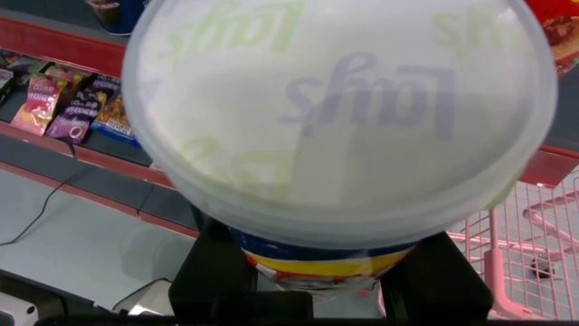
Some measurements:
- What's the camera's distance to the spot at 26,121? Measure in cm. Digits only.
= 79.3
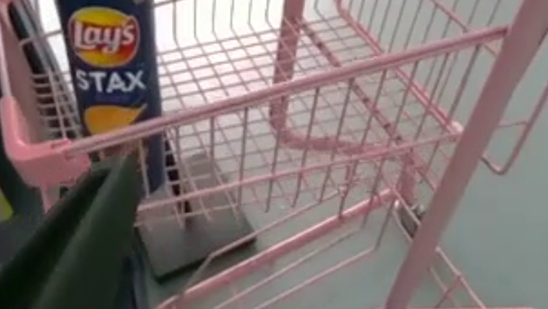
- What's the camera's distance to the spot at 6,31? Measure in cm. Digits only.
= 57.5
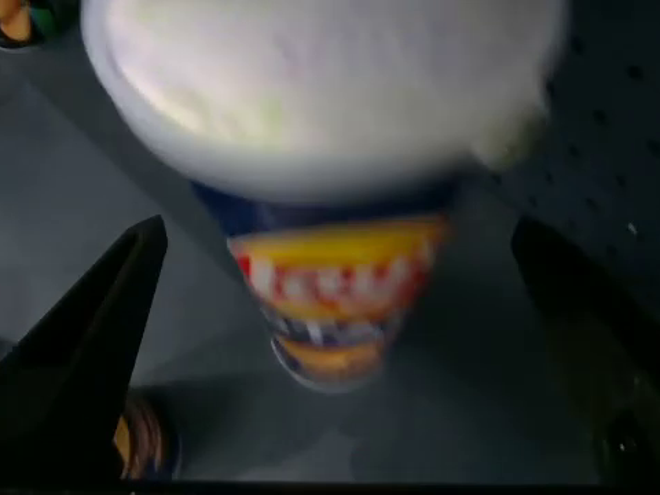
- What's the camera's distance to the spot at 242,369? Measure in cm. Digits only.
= 24.4
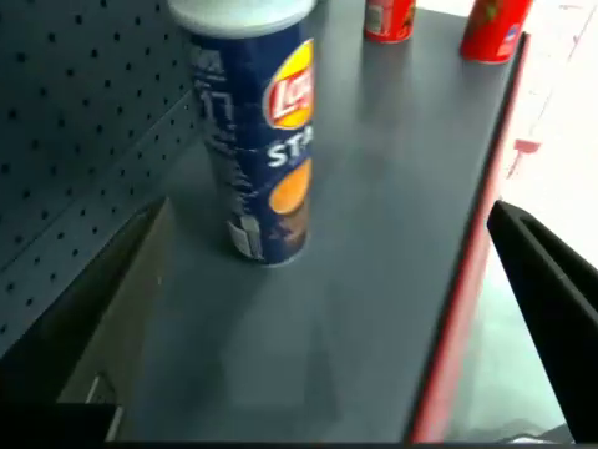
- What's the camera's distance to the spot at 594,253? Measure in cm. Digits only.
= 134.9
